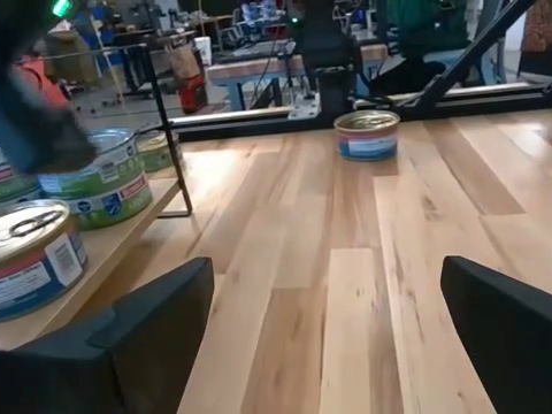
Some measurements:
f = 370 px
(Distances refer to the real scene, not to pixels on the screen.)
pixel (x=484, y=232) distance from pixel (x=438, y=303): 0.097 metres
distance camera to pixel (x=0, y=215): 0.275 metres
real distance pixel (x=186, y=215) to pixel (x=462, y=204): 0.289 metres
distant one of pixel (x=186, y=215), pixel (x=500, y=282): pixel (x=186, y=215)
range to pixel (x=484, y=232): 0.301 metres
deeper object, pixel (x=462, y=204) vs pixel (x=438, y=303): pixel (x=462, y=204)
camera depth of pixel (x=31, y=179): 0.336 metres
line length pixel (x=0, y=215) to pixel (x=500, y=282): 0.314 metres
